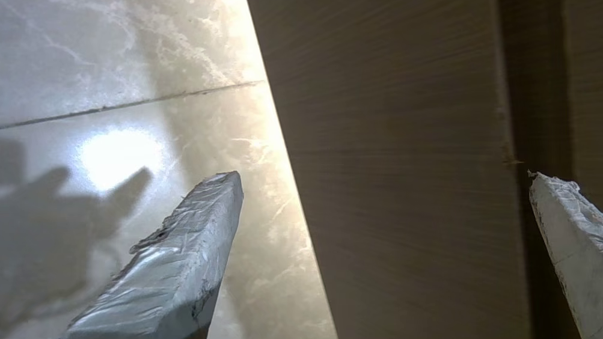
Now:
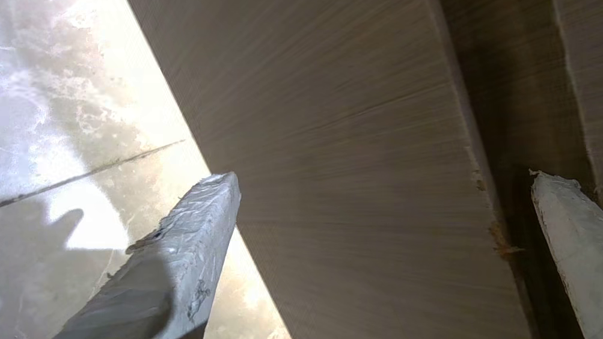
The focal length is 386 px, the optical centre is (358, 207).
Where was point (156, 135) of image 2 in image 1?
[219, 76]
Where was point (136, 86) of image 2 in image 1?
[208, 31]
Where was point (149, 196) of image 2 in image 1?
[204, 129]
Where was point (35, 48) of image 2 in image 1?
out of view
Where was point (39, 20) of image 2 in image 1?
out of view
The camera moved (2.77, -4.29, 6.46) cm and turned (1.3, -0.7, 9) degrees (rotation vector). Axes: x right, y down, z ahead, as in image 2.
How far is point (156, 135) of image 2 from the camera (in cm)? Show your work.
Match in image 1: (219, 76)
Lens distortion: small
Without the rotation = (219, 76) rotated by (-1.3, 0.7, -9) degrees = (207, 109)
Parallax in x = 207 - 156 = 51 px
Pixels from centre = 207 - 358 = -151 px
Depth = (focal length * move right - pixels from centre * move ahead) / parallax = (386 * 2.77 - (-151) * 6.46) / 51 = (1069.22 - (-975.46)) / 51 = 2044.68 / 51 = 40.1 cm
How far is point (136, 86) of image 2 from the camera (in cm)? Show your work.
Match in image 1: (208, 31)
Lens distortion: small
Without the rotation = (208, 31) rotated by (-1.3, 0.7, -9) degrees = (190, 67)
Parallax in x = 190 - 136 = 54 px
Pixels from centre = 190 - 358 = -168 px
Depth = (focal length * move right - pixels from centre * move ahead) / parallax = (386 * 2.77 - (-168) * 6.46) / 54 = (1069.22 - (-1085.28)) / 54 = 2154.5 / 54 = 39.9 cm
